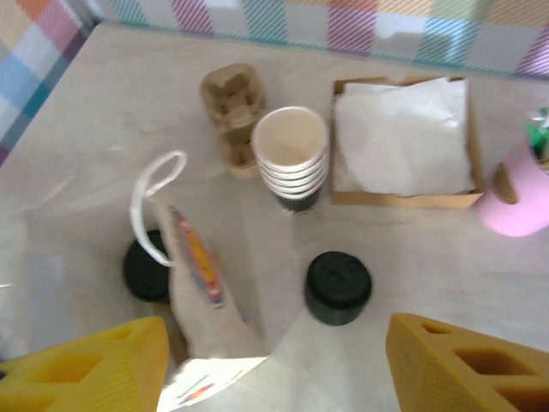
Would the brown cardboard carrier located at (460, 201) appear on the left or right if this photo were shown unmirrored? Right
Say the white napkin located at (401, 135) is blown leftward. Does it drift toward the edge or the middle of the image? The middle
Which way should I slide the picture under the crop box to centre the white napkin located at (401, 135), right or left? Left
